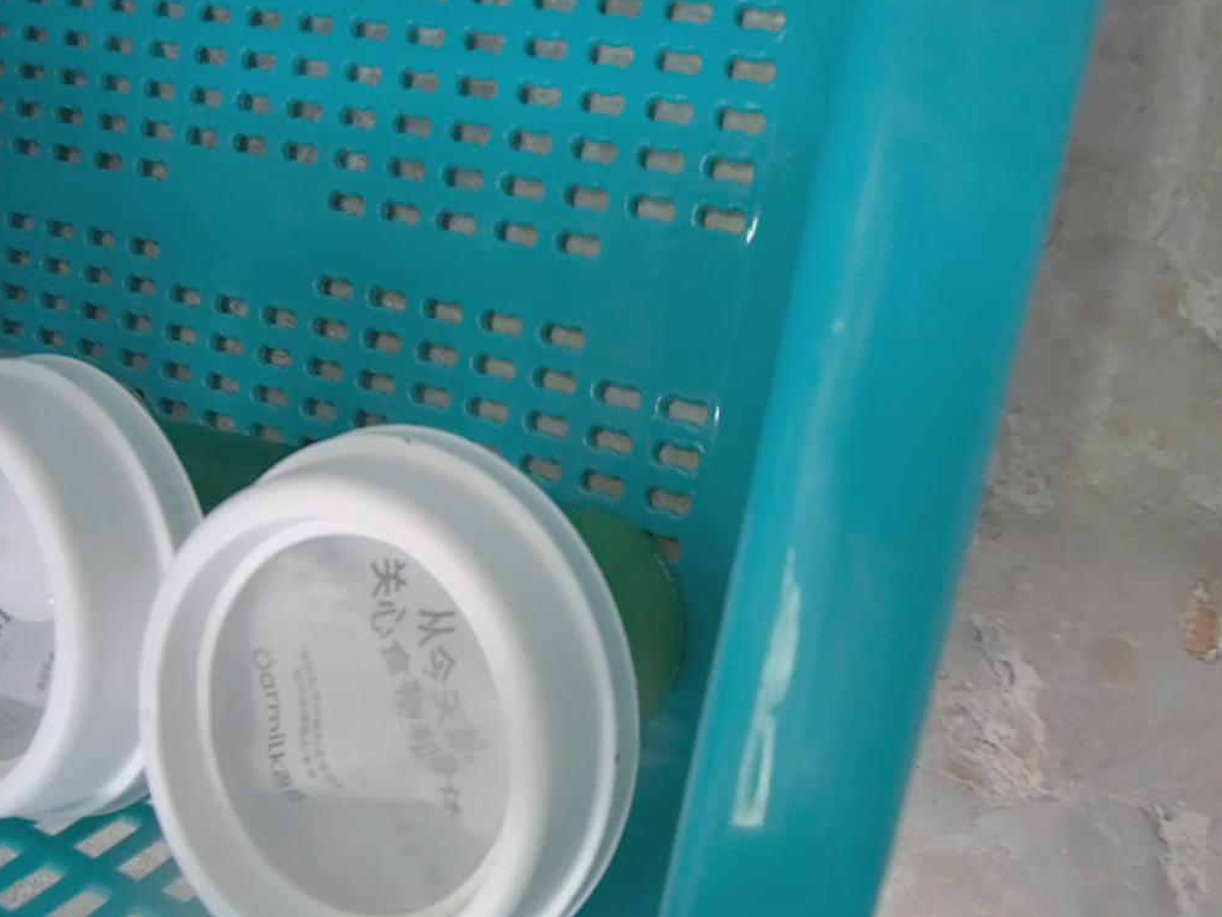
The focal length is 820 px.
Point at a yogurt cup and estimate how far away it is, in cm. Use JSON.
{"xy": [393, 690], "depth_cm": 12.3}
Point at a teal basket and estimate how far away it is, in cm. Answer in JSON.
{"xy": [515, 100], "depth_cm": 19.1}
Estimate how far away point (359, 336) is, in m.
0.209
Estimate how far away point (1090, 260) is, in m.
0.153
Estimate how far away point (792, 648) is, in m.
0.075
